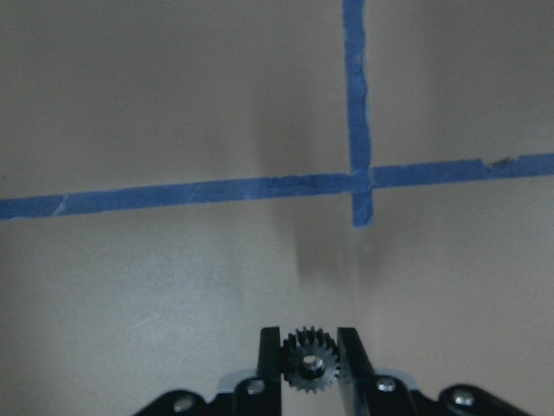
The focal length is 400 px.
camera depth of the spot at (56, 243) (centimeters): 19
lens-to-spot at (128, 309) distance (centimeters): 20
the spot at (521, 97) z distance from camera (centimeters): 18
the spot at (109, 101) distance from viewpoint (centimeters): 18
